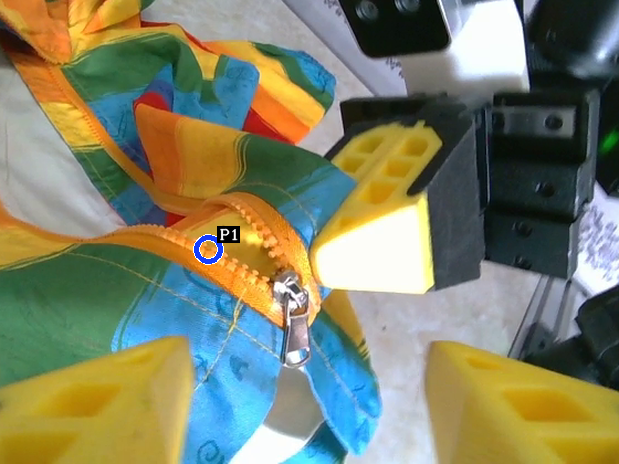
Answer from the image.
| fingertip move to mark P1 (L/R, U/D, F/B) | Left: 2.9 cm, then up: 0.5 cm, then forward: 3.7 cm. |
